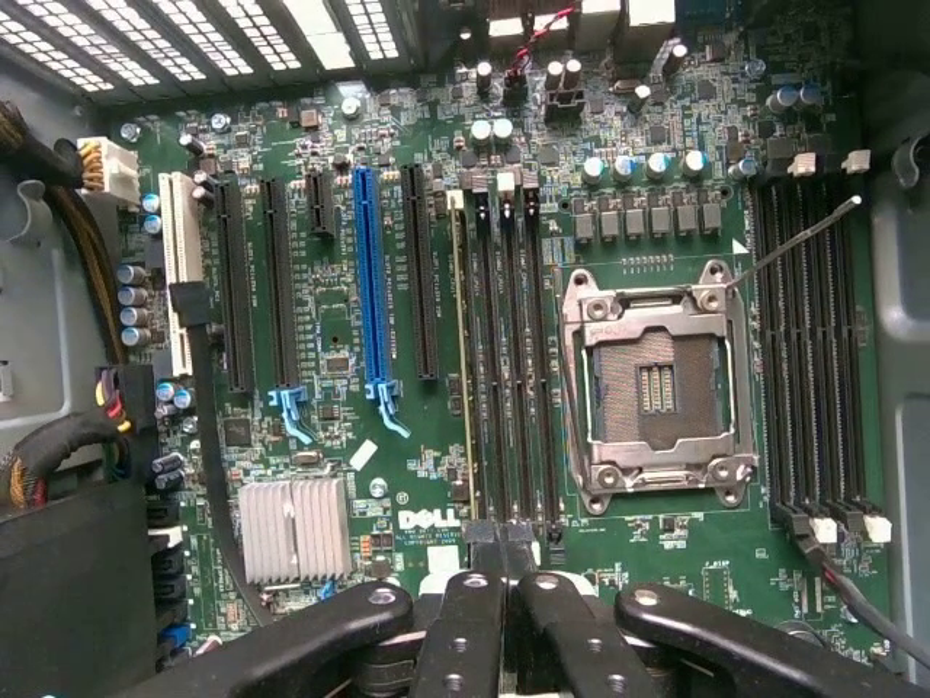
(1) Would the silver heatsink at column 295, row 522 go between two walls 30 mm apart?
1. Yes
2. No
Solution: 2
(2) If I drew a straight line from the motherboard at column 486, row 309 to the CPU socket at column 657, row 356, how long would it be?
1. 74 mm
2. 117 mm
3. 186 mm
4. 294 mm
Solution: 1
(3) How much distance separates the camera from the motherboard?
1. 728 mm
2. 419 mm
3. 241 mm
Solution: 3
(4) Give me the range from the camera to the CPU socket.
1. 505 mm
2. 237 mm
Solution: 2
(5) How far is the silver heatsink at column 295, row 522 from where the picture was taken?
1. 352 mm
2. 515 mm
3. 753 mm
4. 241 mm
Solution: 4
